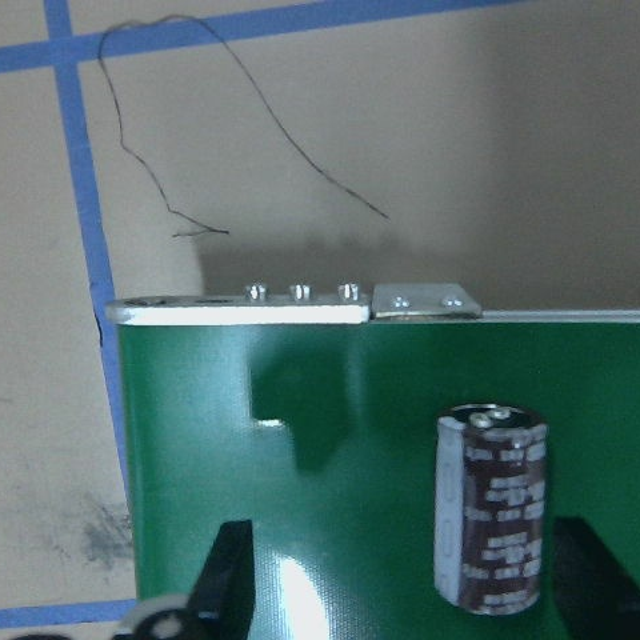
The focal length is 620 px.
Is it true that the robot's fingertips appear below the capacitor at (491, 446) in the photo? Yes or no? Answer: Yes.
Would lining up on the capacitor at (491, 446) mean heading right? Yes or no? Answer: Yes.
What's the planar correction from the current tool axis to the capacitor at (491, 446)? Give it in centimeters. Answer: Right 2.7 cm / up 2.1 cm.
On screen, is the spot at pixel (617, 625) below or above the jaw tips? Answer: Below.
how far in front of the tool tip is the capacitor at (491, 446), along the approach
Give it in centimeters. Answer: About 1.6 cm.
